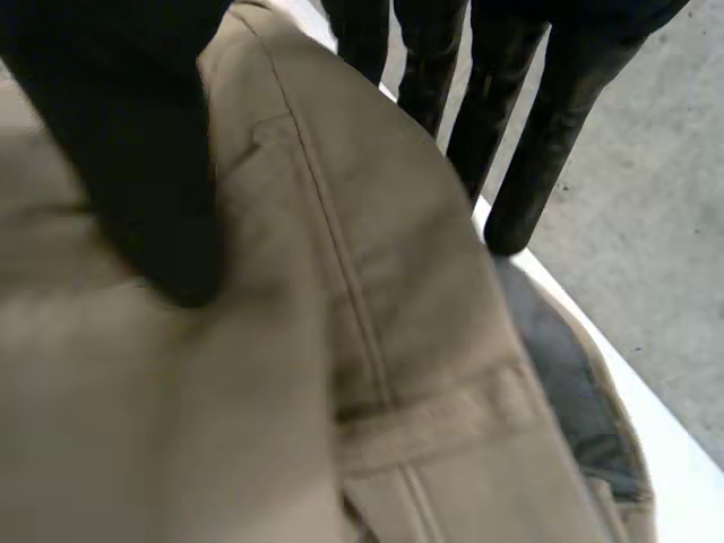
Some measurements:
In the real scene, the surface at 614,337 and the surface at 655,132 are separated by 224 mm, point to point.
In the real scene, the surface at 313,31 and the surface at 553,239 are separated by 422 mm, point to point.
In the real scene, the surface at 673,316 and the surface at 688,518 are separated by 198 mm, point to point.
Of the pair the surface at 655,132 and the surface at 553,239, the one farther out is the surface at 553,239.
By my estimate, the surface at 688,518 is 357 mm from the camera.
Ranking the surface at 313,31 and the surface at 673,316 by depth, the farther comes out as the surface at 313,31.
The scene depth at the surface at 614,337 is 499 mm.
The surface at 703,436 has a depth from the camera of 458 mm.
